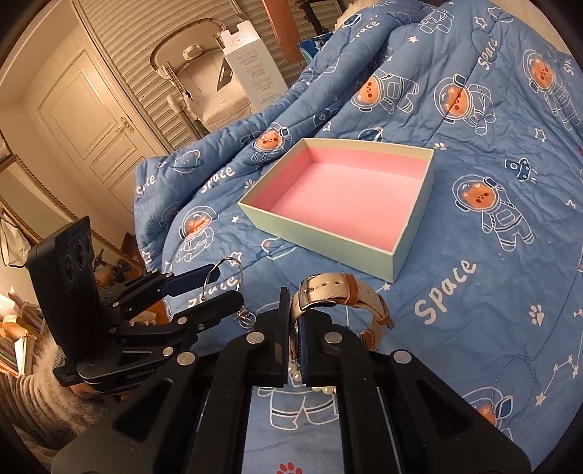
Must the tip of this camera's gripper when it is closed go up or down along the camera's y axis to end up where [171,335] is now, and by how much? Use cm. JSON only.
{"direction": "down", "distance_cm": 2.7}

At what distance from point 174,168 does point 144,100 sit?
48.72 inches

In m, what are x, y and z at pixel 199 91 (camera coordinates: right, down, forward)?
(-0.558, -0.881, 1.085)

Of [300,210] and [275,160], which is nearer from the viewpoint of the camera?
[300,210]

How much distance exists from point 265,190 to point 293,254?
0.10 m

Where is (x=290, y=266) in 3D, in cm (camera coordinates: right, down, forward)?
(0.0, 3.4, 24.2)

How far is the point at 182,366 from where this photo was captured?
0.199 ft

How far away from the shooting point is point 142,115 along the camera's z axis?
1.08 m

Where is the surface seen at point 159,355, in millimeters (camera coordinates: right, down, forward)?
(-75, 69, 98)

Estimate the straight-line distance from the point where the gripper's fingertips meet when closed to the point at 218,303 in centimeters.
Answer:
5.7

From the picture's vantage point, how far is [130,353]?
0.10 metres

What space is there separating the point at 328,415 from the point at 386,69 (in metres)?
0.43

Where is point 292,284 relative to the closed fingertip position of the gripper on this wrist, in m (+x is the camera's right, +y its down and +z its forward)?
(0.000, 0.015, 0.098)

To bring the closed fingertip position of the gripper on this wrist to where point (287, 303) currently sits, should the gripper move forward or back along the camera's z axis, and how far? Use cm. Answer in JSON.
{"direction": "back", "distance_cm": 2.5}

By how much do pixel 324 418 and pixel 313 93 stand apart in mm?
436

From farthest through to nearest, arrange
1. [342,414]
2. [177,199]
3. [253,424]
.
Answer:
1. [177,199]
2. [253,424]
3. [342,414]

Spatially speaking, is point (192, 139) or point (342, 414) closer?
point (342, 414)

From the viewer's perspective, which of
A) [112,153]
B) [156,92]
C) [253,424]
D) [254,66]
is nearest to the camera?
[253,424]

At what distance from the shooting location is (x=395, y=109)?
11.45 inches

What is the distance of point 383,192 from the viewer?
25.8cm

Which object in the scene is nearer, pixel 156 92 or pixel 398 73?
pixel 398 73

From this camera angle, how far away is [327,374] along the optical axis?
6.6 cm

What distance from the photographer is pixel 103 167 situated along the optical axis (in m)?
1.53

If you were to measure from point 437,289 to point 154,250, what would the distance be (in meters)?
0.47

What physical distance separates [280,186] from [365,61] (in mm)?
278

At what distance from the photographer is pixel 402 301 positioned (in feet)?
0.56

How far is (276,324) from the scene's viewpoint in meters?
0.09
